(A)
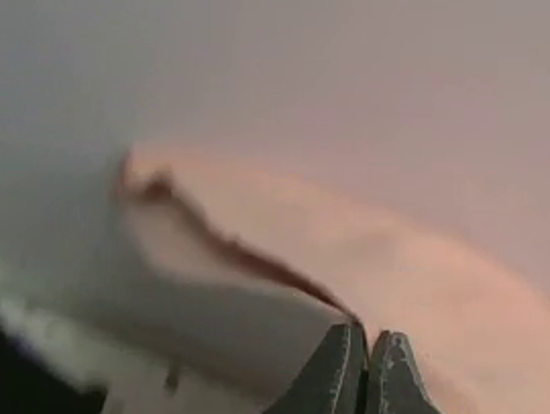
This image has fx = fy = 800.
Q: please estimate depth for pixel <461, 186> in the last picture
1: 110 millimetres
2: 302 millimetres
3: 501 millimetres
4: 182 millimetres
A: 3
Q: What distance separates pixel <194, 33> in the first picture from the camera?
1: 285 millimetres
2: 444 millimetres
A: 2
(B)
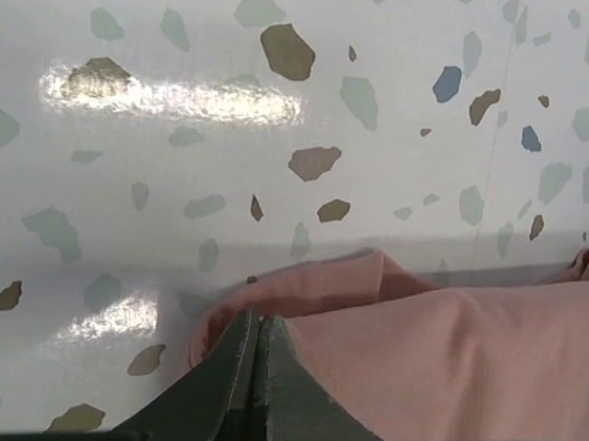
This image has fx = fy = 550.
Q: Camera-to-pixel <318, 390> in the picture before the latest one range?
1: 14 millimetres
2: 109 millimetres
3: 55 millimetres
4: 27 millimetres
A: 2
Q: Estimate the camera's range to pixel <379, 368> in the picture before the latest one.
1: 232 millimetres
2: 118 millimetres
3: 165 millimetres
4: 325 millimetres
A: 2
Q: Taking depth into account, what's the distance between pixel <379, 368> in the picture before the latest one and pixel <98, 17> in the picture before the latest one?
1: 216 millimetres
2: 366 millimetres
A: 2
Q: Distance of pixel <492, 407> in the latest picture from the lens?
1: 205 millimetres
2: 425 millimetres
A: 1
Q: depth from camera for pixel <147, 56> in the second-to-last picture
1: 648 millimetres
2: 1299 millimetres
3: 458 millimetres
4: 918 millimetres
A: 3
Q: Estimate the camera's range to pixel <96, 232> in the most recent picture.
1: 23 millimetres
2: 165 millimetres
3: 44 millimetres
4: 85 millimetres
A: 2
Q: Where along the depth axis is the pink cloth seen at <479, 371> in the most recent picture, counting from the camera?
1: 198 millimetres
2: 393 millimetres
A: 1
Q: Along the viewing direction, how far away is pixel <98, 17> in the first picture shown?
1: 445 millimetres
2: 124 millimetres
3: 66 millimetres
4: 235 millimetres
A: 1
